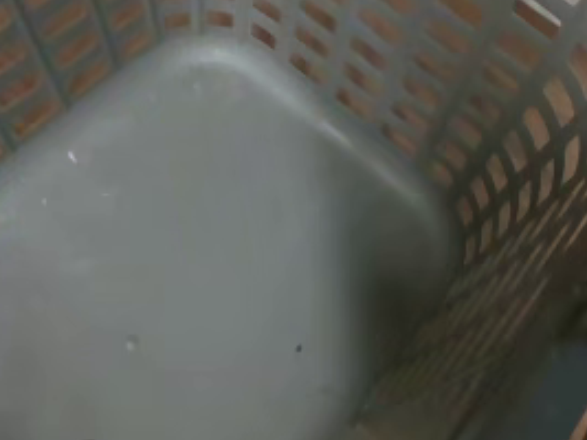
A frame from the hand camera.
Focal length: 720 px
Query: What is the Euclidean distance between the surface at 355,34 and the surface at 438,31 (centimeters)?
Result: About 5.8 centimeters apart.
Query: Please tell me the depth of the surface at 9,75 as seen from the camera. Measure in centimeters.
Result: It's roughly 38.7 centimeters from the lens.
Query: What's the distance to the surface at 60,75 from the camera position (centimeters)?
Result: Close to 41.5 centimeters.
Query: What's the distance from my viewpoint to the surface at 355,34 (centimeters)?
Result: The surface at 355,34 sits about 39.6 centimeters away.
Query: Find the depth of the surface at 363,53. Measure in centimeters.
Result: 40.8 centimeters from the camera.
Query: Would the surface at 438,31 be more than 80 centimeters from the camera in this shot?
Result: Nope
